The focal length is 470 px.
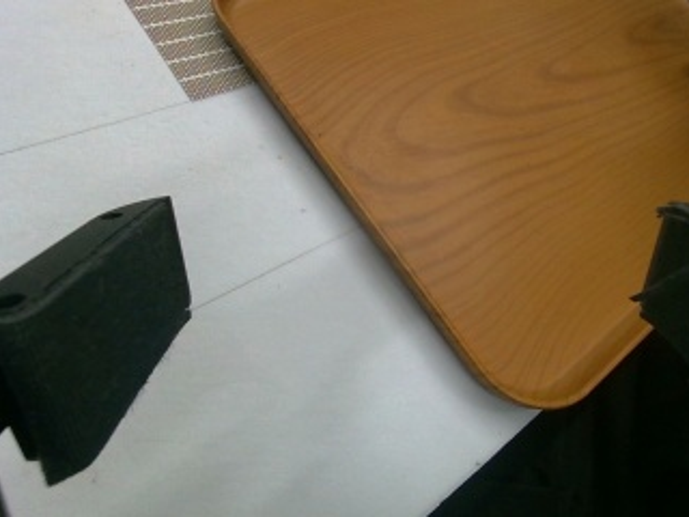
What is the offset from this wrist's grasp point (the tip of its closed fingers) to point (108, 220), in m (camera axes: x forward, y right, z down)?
(-0.026, -0.053, -0.002)

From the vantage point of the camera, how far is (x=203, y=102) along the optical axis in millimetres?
222

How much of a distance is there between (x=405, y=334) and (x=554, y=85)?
0.19 meters

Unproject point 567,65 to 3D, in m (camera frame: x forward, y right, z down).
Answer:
(0.286, 0.142, -0.123)

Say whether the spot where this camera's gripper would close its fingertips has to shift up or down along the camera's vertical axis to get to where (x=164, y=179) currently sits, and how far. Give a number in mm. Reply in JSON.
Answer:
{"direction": "up", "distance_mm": 28}

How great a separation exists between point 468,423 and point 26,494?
144mm

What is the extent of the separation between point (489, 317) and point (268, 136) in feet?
0.42

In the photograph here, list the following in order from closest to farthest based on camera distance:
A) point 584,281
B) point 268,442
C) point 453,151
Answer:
point 268,442
point 584,281
point 453,151

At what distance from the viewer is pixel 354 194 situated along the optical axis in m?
0.20

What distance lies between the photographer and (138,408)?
0.523 feet

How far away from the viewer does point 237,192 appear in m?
0.20

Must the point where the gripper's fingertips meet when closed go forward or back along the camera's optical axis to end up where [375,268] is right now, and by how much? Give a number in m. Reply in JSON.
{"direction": "forward", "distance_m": 0.094}

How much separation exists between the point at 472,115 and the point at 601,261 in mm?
102

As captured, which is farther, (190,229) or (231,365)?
(190,229)

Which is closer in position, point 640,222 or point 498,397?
point 498,397

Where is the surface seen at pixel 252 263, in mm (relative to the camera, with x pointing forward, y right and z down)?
(190, -36, 2)

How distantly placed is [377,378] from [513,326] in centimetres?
6.5

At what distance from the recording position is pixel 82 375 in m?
0.07

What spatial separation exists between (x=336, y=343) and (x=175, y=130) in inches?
4.65

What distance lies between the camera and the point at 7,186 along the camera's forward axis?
0.608 ft

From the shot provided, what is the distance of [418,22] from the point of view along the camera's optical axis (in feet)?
0.90

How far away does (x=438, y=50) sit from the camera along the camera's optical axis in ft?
0.88

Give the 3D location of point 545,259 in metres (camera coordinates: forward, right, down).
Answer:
(0.215, 0.096, 0.001)

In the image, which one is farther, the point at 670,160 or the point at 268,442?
the point at 670,160

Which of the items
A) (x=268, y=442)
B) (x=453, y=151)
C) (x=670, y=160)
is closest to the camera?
(x=268, y=442)

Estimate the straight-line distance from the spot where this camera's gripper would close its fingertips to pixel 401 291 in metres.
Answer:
0.09

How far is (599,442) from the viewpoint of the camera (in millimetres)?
192
